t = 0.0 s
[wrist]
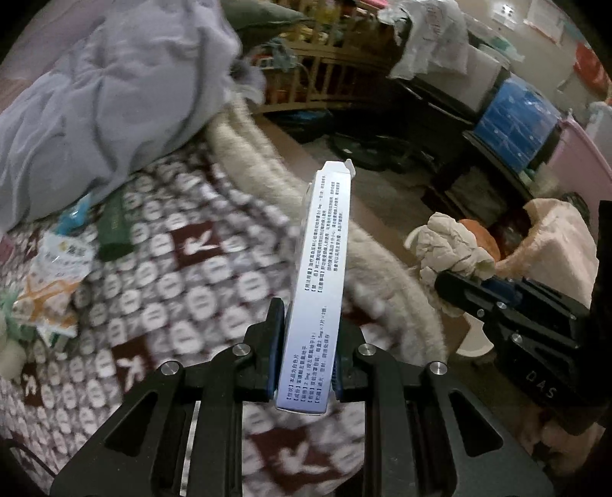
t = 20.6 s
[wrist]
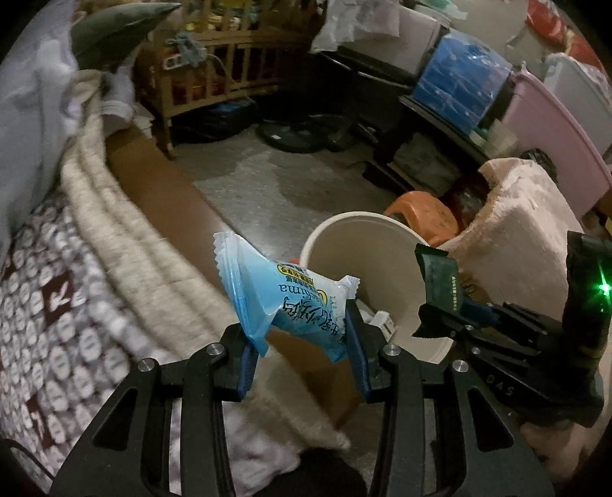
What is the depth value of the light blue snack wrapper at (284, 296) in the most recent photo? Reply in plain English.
It's 0.088 m away.
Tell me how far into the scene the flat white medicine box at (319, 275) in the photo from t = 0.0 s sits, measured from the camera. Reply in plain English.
0.088 m, roughly.
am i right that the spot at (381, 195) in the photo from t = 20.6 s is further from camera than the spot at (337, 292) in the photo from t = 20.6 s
Yes.
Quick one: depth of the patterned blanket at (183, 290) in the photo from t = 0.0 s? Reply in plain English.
Around 0.191 m.
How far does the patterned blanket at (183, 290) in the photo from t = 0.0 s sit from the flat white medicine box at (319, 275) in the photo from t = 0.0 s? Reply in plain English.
They're about 0.155 m apart.
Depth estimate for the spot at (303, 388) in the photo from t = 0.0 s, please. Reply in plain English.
0.069 m from the camera.
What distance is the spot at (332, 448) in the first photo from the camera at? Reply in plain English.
Roughly 0.120 m from the viewpoint.
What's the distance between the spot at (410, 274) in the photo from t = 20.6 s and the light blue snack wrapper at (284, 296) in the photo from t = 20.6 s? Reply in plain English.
Close to 0.389 m.
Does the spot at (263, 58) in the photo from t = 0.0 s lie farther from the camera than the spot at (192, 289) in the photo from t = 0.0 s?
Yes.
